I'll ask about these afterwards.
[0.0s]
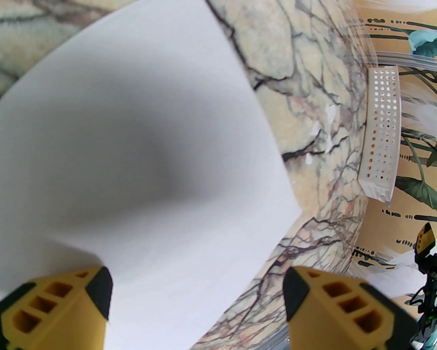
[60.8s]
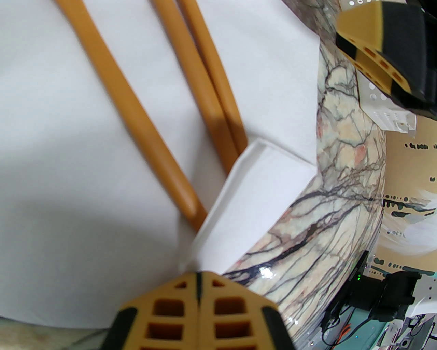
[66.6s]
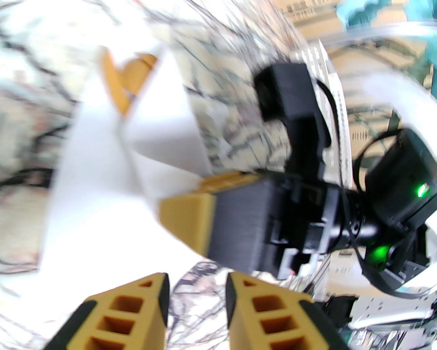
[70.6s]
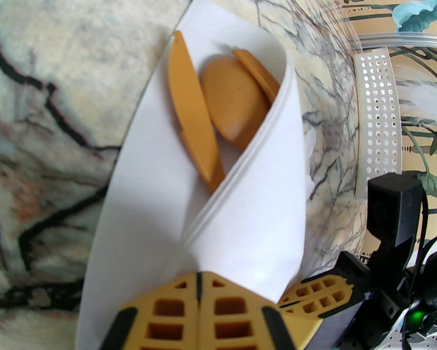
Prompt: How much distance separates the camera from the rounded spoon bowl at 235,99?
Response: Roughly 8.2 centimeters.

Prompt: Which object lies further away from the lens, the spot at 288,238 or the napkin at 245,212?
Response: The spot at 288,238.

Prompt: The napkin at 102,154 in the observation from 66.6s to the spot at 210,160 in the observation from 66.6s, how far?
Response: Roughly 10.8 centimeters.

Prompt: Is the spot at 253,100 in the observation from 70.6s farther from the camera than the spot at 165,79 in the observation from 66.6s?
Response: No.

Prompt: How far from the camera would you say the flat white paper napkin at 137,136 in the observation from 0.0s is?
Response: Roughly 9.3 centimeters.

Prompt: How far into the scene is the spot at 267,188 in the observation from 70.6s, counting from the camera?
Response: Roughly 9.5 centimeters.

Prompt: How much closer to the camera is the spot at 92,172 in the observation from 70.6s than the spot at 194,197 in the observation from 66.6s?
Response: 5.7 centimeters.

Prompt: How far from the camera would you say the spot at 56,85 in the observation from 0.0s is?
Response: Roughly 6.8 centimeters.

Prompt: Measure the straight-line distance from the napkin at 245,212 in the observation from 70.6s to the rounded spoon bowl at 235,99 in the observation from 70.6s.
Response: Roughly 4.6 centimeters.

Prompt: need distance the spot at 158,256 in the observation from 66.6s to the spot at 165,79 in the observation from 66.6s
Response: Roughly 14.3 centimeters.

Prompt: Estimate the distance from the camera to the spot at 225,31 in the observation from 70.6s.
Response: Roughly 9.1 centimeters.

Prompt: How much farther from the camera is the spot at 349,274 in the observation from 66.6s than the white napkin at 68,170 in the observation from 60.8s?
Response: 49.8 centimeters.

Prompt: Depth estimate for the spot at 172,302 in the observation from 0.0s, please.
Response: Roughly 12.3 centimeters.

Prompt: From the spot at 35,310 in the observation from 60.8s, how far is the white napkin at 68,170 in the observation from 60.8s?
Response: Roughly 5.8 centimeters.

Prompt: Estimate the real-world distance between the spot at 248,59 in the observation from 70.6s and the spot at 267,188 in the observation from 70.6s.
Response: Roughly 5.5 centimeters.

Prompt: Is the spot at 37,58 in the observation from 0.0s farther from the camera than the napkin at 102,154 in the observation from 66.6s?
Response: No.

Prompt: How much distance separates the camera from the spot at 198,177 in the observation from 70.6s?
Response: Roughly 8.5 centimeters.

